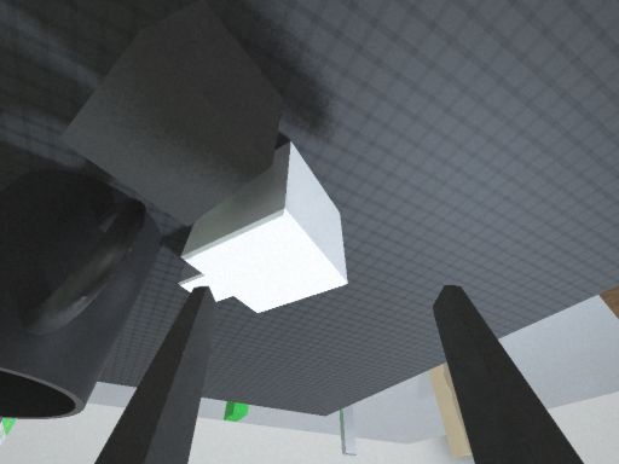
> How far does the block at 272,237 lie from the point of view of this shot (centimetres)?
About 10.4 cm
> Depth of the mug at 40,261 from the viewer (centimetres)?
About 11.1 cm
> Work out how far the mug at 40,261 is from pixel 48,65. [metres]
About 0.074 m
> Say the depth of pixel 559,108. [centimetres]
About 12.0 cm
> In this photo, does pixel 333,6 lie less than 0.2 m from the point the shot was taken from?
Yes
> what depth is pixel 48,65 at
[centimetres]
About 10.9 cm
